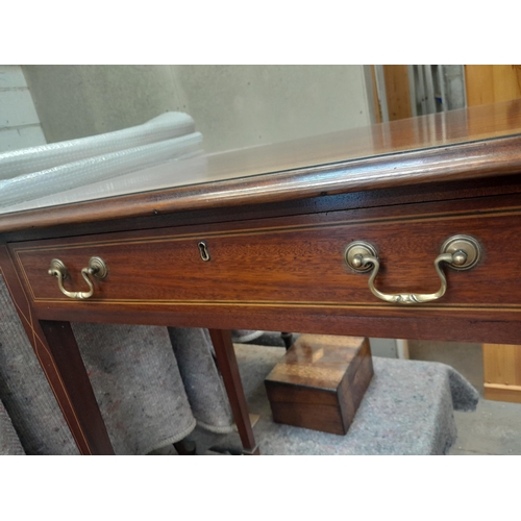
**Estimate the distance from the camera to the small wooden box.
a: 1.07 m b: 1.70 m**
b

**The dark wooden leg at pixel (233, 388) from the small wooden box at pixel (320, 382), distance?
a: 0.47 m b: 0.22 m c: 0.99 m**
b

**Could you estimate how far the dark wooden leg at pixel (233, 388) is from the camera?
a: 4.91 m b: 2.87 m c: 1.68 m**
c

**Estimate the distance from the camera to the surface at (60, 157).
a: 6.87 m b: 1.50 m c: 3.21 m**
b

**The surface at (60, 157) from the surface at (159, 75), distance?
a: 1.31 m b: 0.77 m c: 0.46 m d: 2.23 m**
b

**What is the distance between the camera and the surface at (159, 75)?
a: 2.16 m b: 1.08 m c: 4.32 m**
a

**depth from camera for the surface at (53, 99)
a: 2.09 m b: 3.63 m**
a

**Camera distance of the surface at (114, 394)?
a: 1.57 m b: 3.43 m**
a

